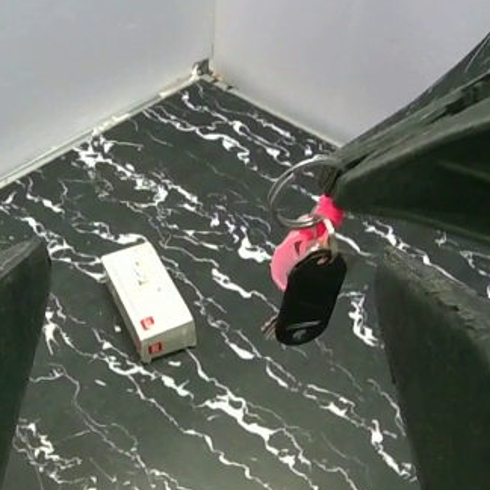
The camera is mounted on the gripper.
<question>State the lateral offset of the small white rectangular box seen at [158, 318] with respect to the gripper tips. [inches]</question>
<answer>2.1 inches to the left.</answer>
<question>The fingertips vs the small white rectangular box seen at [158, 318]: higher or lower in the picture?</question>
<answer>Higher.</answer>
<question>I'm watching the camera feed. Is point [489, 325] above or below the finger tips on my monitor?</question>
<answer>Below.</answer>
